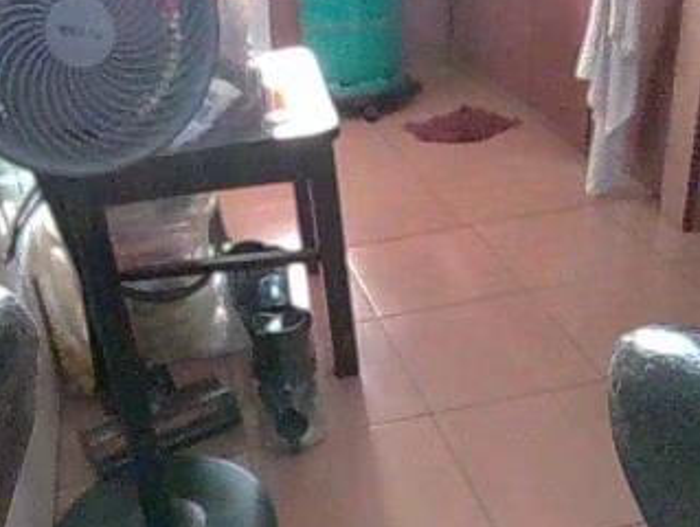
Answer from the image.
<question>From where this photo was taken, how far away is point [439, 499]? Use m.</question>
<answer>That's 1.118 m.</answer>
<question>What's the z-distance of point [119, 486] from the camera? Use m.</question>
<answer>It's roughly 1.115 m from the lens.</answer>
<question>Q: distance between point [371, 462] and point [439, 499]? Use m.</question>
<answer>Straight line: 0.110 m.</answer>
